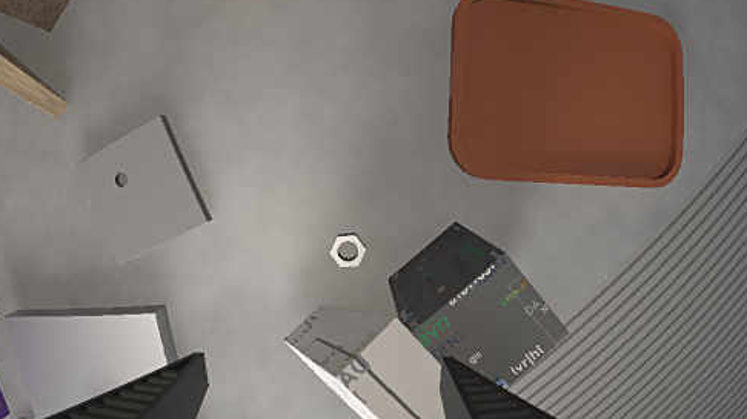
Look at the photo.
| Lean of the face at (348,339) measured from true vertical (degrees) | 0 degrees |
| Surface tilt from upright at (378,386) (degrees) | 67 degrees |
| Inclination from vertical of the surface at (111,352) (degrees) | 90 degrees |
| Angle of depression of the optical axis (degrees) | 83 degrees |
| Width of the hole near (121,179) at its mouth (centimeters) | 1cm |
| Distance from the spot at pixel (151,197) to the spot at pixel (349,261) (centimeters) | 13cm |
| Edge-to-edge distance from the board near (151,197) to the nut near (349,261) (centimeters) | 8cm |
